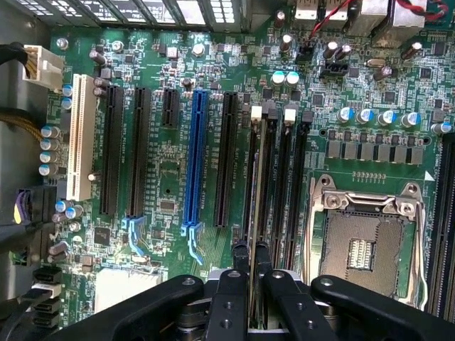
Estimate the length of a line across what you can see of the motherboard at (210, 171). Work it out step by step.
Real size ≈ 27.5 cm
Endpoints: (46, 177), (440, 164)
Apparent size = sqrt((440 - 46)^2 + (177 - 164)^2) = 394 px
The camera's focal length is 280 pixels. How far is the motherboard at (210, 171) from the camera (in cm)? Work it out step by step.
Depth = focal length * real size / apparent size = 280 * 27.5 / 394 = 19.5 cm
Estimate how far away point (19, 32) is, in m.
0.185
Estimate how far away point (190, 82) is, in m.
0.192
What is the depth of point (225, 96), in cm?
18.4
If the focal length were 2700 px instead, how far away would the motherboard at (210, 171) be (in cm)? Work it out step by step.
Depth = focal length * real size / apparent size = 2700 * 27.5 / 394 = 188.5 cm
